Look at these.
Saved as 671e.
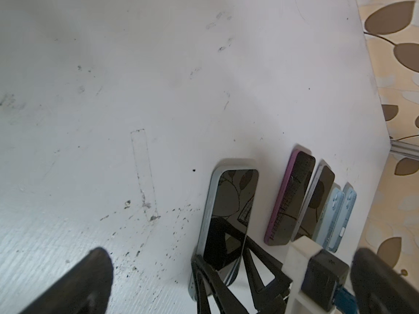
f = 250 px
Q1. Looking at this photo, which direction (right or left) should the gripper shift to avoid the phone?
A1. left

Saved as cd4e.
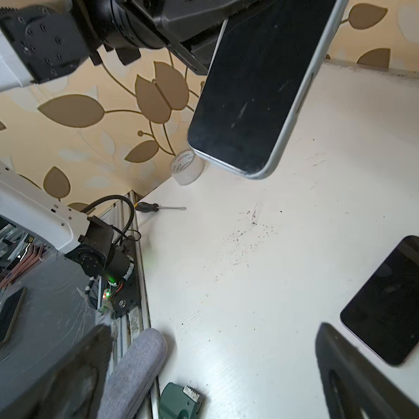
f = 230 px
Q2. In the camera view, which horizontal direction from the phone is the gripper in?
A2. left

